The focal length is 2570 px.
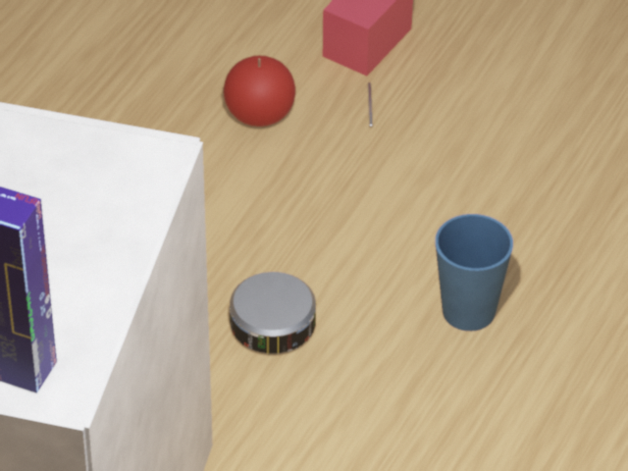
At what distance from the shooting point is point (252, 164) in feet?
8.842

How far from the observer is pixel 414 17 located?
2858mm

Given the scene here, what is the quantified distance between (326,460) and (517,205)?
0.392 meters

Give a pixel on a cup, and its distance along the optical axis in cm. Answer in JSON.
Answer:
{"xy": [472, 269], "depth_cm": 245.6}

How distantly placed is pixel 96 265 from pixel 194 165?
5.46 inches

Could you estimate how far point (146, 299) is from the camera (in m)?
2.045

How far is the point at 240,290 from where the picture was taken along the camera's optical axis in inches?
99.34

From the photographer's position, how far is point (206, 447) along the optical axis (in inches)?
94.71

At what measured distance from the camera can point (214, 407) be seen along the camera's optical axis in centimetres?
246.5

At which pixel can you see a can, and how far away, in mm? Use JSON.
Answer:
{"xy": [273, 312], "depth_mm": 2504}

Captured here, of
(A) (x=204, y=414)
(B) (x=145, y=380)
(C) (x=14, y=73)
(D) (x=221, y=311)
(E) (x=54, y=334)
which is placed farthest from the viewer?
(C) (x=14, y=73)

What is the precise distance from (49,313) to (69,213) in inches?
6.90

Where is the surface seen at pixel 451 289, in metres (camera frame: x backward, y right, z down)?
(-2.492, 0.134, 0.053)

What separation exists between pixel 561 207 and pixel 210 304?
384 mm

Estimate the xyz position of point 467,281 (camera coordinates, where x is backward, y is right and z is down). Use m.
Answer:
(-2.470, 0.148, 0.044)

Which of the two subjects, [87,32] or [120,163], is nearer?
[120,163]

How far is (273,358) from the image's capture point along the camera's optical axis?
250.9 cm

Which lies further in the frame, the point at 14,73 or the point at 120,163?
the point at 14,73

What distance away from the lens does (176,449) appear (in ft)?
7.441
